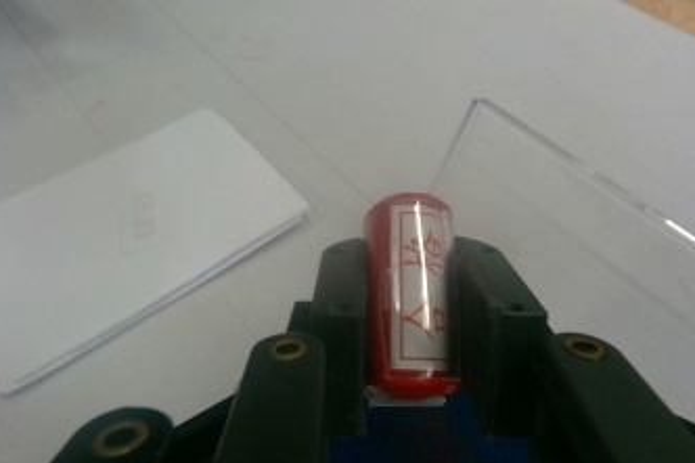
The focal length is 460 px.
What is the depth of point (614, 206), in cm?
25.0
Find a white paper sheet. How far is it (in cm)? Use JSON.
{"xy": [101, 244], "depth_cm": 22.4}
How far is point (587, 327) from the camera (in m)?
0.210
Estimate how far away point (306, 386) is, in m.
0.062
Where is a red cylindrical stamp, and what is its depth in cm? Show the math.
Position in the image: (409, 237)
Opposite edges: (410, 193), (413, 396)
Apparent span = sqrt((413 - 410)^2 + (396 - 193)^2) = 203 px
Actual span ≈ 4.3 cm
Distance from the camera = focal length * actual span / apparent span = 460 * 4.3 / 203 = 9.7 cm
